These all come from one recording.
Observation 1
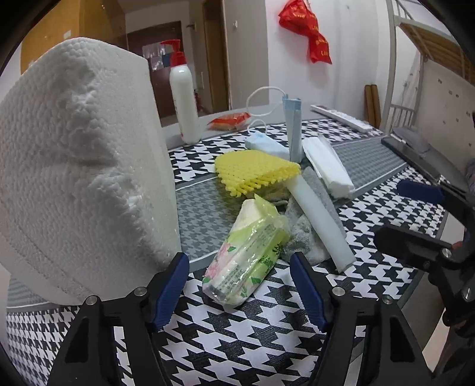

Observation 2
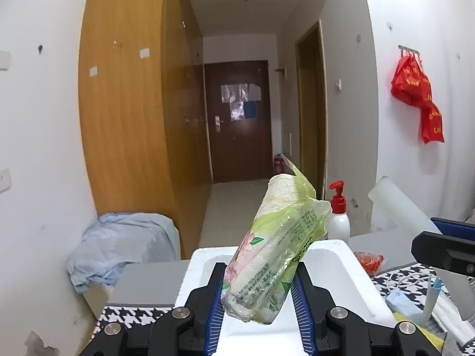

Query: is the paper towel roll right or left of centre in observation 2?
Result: Right.
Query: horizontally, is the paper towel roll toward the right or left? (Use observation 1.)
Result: Left.
